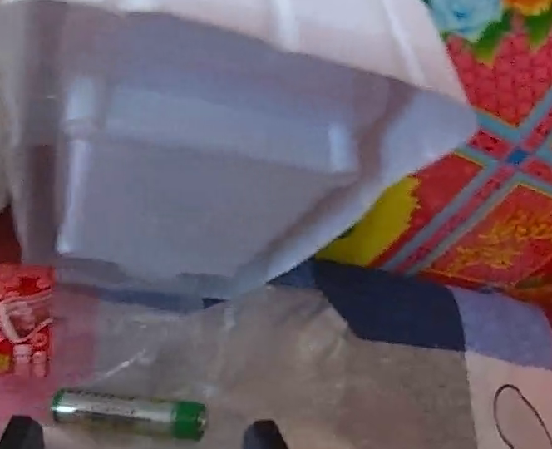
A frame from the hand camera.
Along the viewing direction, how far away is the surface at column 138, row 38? 6.9 centimeters
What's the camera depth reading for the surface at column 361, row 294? 20.0 centimeters
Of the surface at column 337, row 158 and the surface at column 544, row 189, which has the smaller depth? the surface at column 337, row 158
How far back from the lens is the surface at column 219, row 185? 10.0 centimeters
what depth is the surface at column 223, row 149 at 8.8 centimeters
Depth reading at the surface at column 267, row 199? 10.5 centimeters
